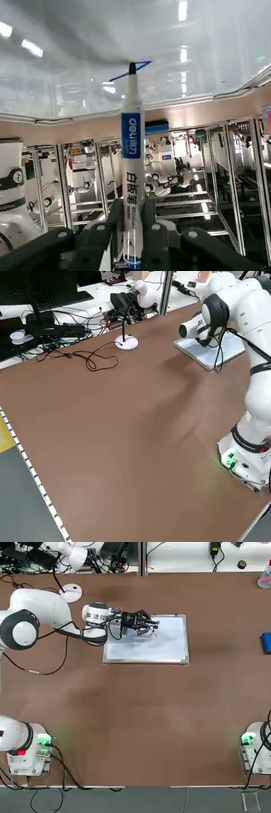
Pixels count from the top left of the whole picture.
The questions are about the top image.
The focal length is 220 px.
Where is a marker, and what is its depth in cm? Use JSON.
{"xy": [132, 163], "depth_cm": 13.2}
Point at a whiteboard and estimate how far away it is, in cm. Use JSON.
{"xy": [66, 44], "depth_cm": 10.7}
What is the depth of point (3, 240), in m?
0.619
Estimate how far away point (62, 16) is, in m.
0.085
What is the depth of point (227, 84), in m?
0.242
